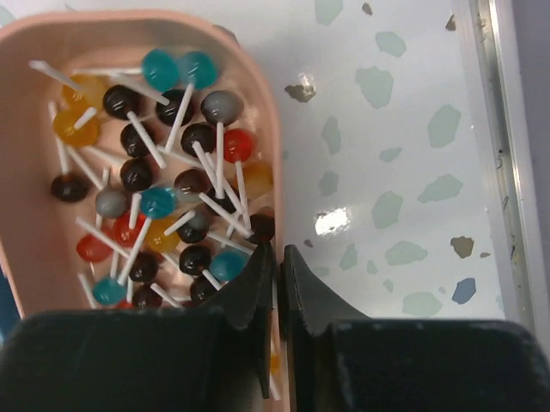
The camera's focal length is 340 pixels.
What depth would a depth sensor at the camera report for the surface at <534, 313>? Close to 0.192 m.
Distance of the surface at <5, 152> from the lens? It's roughly 0.127 m from the lens.
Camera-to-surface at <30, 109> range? 0.133 m from the camera.
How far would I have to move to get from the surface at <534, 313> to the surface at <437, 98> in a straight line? It's about 0.139 m.
